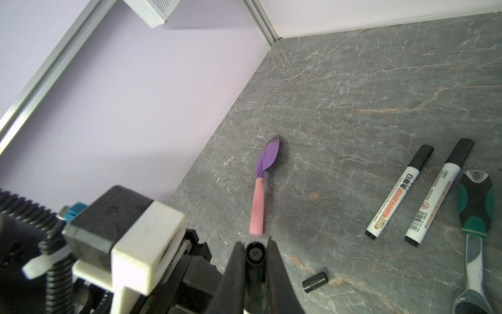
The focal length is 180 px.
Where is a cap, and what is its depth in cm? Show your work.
Position in the image: (426, 149)
Endpoints: (414, 167), (429, 145)
Apparent span = √((429 - 414)² + (167 - 145)²) = 27 px
Actual span ≈ 3.4 cm
Distance from the camera = focal length · actual span / apparent span = 180 · 3.4 / 27 = 22.7 cm
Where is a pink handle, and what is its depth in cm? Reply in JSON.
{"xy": [257, 209], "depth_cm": 33.4}
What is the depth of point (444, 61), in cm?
26.9
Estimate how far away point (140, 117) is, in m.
0.498
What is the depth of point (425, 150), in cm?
23.3
